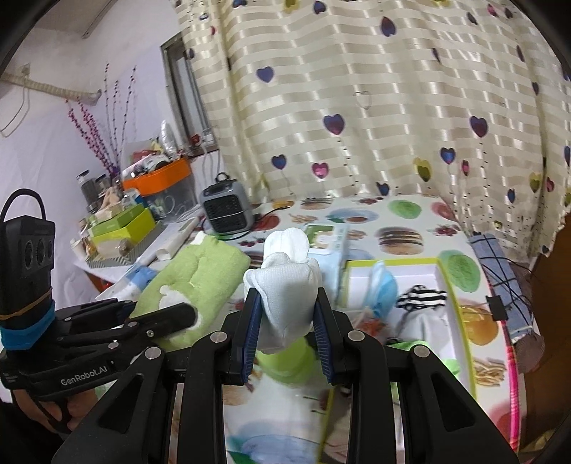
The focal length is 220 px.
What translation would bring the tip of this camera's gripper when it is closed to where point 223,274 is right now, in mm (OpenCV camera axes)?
(-48, -9, 36)

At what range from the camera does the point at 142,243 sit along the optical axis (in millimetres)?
611

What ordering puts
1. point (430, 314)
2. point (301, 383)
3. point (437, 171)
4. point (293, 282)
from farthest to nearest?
point (437, 171), point (301, 383), point (430, 314), point (293, 282)

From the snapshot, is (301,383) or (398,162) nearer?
(301,383)

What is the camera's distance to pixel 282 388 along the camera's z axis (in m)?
0.211

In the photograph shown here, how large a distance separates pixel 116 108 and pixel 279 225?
979mm

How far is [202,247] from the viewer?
0.170m

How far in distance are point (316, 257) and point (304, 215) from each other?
0.280m

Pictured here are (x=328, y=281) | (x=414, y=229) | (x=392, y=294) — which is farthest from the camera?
(x=414, y=229)

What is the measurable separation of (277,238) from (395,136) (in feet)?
1.771

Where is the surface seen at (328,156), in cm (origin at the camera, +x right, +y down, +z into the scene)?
(13.0, -24.0, 60.0)

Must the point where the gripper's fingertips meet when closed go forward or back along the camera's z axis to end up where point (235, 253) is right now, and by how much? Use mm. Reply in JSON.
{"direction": "forward", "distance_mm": 44}

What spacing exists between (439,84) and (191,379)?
0.651m

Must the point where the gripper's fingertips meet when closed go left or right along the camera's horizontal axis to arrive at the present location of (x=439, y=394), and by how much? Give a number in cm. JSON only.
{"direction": "right", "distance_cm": 5.0}

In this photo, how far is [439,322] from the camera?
0.574 ft

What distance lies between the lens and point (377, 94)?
0.437 m

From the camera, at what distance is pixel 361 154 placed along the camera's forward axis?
0.568 metres

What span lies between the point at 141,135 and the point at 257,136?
0.627 m

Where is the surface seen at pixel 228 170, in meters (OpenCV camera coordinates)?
(-0.185, -0.231, 0.693)

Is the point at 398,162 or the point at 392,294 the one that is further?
the point at 398,162

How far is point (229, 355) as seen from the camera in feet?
0.238

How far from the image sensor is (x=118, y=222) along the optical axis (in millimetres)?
567

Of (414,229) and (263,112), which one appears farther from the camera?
(263,112)

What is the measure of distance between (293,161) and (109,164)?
0.878 m

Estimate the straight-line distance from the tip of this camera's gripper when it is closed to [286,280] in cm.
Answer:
3.2

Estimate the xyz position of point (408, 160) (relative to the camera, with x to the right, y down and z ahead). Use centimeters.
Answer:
(35.6, -22.7, 52.9)

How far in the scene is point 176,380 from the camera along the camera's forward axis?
2.49 inches
